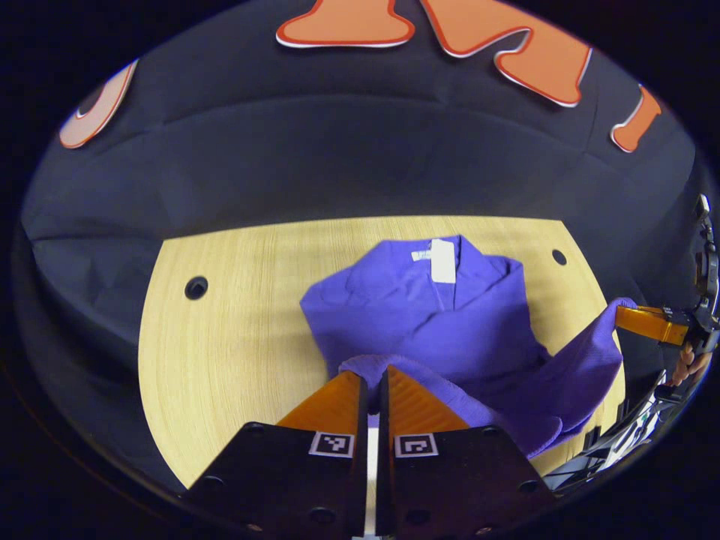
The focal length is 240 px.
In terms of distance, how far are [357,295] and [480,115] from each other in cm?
36.9

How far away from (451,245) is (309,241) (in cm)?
28.7

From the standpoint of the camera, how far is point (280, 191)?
0.35m

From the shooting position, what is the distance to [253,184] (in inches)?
12.64

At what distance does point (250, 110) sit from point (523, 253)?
0.62 m

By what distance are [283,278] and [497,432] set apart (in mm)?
407

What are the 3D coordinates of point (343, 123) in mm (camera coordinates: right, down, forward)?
(-22, -199, 236)

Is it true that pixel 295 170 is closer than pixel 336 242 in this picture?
Yes

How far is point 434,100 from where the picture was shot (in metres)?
0.20

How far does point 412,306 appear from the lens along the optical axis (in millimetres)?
397

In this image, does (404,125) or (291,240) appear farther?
(291,240)

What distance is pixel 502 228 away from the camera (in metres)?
0.53

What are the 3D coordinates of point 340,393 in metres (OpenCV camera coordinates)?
(-0.010, 0.071, 0.107)

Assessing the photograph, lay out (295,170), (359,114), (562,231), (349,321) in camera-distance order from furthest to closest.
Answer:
(562,231) → (349,321) → (295,170) → (359,114)

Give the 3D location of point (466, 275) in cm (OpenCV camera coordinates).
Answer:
(20.6, 1.2, 43.1)

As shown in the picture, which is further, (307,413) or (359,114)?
(359,114)

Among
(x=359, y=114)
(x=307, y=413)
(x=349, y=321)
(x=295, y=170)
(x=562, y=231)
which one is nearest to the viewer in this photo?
(x=307, y=413)

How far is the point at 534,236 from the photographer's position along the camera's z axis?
1.718ft

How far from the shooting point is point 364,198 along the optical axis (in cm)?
41.3

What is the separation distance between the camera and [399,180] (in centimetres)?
36.3

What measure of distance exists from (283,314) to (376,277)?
0.18m

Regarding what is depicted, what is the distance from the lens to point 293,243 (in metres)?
0.46

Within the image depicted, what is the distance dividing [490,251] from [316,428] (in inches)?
20.60
